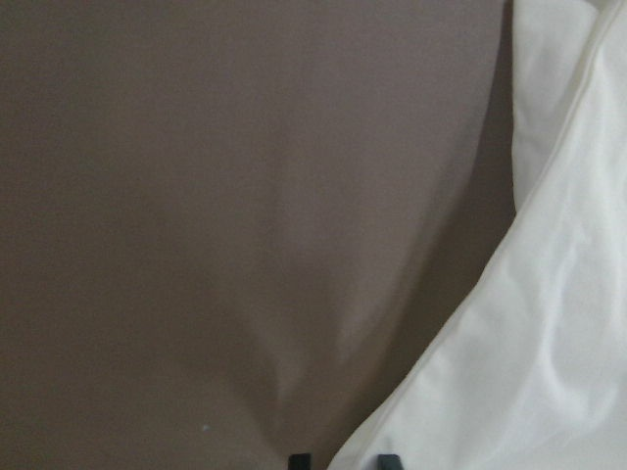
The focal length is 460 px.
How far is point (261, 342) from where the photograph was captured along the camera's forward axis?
173mm

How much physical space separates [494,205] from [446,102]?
0.154 ft

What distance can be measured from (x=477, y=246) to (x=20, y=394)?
7.11 inches

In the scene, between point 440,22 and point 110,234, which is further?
point 440,22

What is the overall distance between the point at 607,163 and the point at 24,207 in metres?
0.225

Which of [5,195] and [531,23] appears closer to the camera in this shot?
[5,195]

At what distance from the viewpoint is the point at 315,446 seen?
0.177 meters

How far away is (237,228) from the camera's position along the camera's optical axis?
0.172m

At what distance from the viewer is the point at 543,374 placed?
0.571 feet

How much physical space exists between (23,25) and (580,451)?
267mm

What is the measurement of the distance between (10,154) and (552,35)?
21.3cm

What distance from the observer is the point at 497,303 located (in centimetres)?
17.5

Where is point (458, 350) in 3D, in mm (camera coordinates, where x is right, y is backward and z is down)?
(54, -172, 42)

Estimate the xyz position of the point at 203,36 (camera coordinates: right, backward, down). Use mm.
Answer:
(-41, -168, -74)

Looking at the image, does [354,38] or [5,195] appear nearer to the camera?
[5,195]

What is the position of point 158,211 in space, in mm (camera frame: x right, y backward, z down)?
(-57, -166, -9)

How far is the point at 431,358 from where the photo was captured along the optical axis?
171 mm

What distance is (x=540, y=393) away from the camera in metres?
0.173

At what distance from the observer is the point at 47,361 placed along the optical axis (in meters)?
0.160

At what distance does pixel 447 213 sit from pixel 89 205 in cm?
13.6

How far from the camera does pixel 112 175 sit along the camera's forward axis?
0.163 metres
